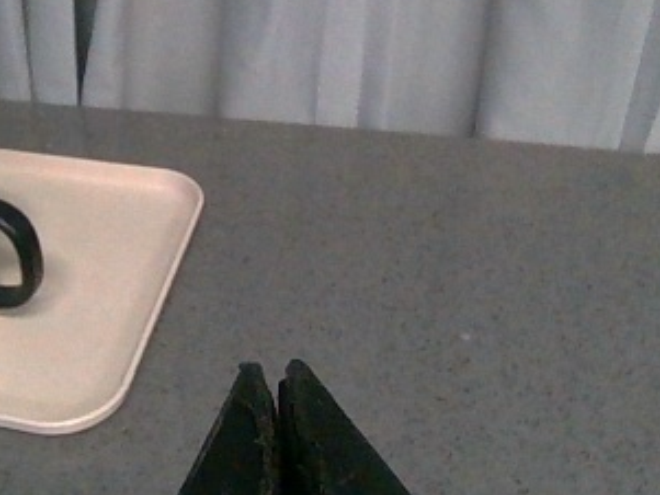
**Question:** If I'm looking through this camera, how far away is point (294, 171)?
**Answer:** 59.9 cm

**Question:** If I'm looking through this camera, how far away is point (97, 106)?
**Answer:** 65.8 cm

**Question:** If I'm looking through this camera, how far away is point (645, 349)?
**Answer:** 47.5 cm

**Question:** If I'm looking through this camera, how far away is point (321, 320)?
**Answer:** 47.3 cm

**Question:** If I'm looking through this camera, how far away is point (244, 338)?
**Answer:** 45.6 cm

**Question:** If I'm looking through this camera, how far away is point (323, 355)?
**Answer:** 45.1 cm

